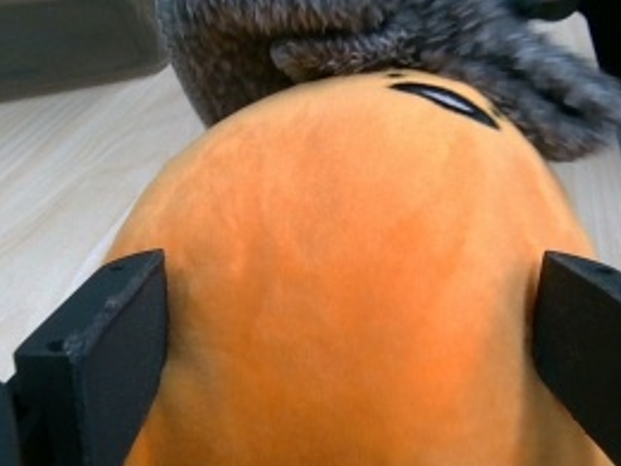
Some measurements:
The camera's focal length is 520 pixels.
Distance (the surface at (471, 170), the orange plush near (349, 309)):
34 millimetres
range to the orange plush near (349, 309):
87 millimetres
the surface at (161, 103) distance from lens:
284 millimetres
